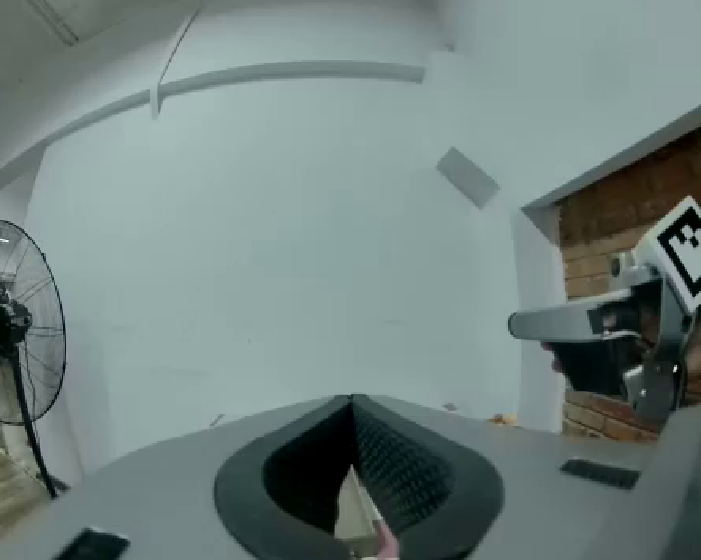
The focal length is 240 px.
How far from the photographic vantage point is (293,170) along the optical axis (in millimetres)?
779

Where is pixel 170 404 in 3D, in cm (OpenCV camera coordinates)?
(-61.6, 41.8, 64.1)

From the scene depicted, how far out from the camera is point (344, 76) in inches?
33.05

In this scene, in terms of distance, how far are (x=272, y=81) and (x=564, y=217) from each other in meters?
1.23

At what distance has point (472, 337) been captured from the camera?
0.77 metres

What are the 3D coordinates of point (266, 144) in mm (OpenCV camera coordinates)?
(-303, -492, 779)

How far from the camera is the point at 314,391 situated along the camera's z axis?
2.306 ft

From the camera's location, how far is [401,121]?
2.775 ft

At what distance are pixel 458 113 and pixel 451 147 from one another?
313 mm

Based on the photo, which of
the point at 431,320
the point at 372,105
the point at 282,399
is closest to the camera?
the point at 282,399

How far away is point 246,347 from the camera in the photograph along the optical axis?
70.1 centimetres

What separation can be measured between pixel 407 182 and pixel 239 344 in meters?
0.79

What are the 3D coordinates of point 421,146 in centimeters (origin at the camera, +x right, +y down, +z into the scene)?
(27.5, -52.3, 84.4)

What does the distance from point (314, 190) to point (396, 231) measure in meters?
0.31

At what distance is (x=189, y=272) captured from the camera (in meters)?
0.71

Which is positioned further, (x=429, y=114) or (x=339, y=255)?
(x=429, y=114)

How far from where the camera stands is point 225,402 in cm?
66.8

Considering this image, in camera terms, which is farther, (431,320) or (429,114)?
(429,114)

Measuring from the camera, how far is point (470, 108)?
0.81 m

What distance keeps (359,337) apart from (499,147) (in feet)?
2.84

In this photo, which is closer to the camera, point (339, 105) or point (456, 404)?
point (456, 404)

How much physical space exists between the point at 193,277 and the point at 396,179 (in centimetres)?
77.2

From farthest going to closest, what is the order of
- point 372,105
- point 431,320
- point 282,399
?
1. point 372,105
2. point 431,320
3. point 282,399
